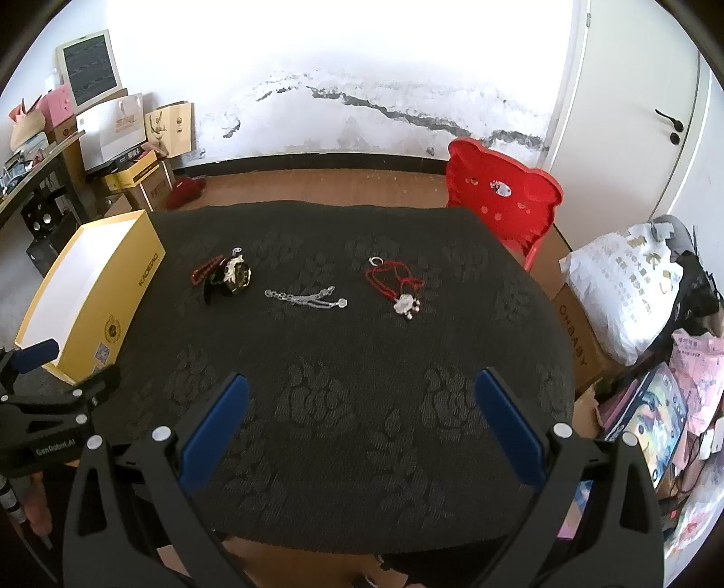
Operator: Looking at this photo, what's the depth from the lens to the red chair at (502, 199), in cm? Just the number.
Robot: 62.6
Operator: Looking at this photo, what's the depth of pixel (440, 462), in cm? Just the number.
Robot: 25.4
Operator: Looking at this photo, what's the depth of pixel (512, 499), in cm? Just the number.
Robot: 21.7
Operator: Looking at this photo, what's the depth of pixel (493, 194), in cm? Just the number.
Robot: 63.5
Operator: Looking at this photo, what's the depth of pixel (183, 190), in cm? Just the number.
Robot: 130.9
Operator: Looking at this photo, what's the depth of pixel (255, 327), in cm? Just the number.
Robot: 35.3
